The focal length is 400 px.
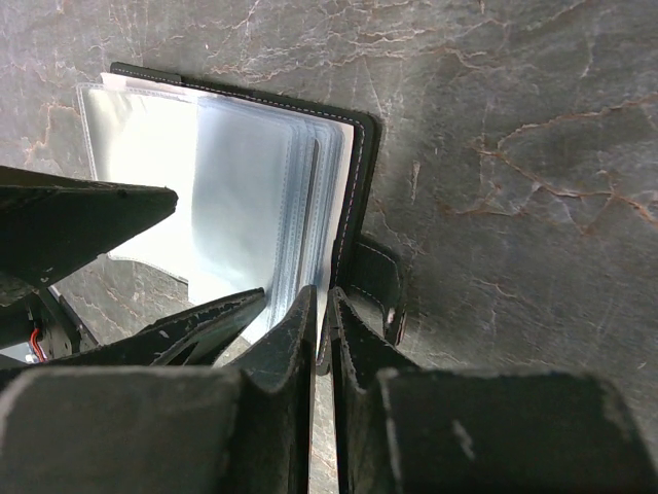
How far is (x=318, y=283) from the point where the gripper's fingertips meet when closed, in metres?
0.005

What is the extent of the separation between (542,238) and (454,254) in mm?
25

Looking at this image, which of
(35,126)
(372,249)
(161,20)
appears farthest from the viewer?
(35,126)

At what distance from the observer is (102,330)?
32.6 centimetres

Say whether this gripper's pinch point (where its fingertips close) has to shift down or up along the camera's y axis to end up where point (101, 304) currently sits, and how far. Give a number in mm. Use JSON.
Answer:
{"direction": "down", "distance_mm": 26}

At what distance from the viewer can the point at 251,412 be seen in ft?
0.123

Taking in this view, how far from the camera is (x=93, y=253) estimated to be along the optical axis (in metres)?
0.167

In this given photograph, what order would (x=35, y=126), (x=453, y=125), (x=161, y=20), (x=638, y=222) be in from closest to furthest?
(x=638, y=222), (x=453, y=125), (x=161, y=20), (x=35, y=126)

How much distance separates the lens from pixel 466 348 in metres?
0.127

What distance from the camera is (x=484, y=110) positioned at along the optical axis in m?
0.110

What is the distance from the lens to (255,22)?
156mm

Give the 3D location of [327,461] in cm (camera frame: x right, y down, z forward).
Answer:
(0.0, 9.5, 17.9)

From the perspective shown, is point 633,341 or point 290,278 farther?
point 290,278

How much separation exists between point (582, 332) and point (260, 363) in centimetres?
8.4

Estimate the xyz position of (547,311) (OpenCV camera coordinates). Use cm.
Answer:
(6.0, 1.7, 11.0)

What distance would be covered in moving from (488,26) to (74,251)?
164mm

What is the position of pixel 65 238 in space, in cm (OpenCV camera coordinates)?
(-9.9, -0.4, 15.1)

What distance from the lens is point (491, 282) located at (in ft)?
0.387

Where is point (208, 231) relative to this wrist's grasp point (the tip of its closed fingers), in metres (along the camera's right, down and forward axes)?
(-0.050, -0.025, 0.028)

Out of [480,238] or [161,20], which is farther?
[161,20]

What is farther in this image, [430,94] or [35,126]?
[35,126]

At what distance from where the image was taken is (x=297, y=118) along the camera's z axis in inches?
5.51

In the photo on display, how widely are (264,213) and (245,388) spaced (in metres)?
0.123

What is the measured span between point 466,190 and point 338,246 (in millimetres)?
48

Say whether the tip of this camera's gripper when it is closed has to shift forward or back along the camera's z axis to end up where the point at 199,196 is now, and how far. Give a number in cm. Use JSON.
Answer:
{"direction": "forward", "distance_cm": 2.5}

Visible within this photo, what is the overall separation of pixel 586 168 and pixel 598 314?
0.122ft

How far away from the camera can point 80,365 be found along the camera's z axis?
0.101 metres
